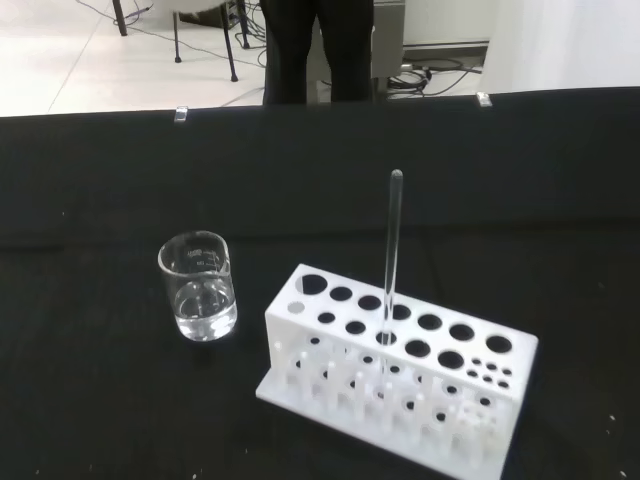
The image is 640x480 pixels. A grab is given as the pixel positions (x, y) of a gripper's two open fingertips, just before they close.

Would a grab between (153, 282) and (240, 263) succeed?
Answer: Yes

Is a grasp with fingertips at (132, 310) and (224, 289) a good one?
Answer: No

